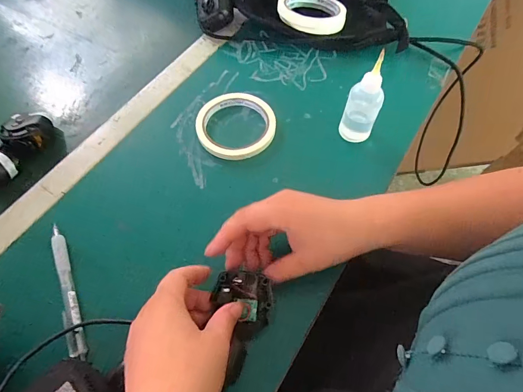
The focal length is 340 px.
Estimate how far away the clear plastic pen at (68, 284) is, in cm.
32.7
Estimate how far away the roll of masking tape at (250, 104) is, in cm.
42.3
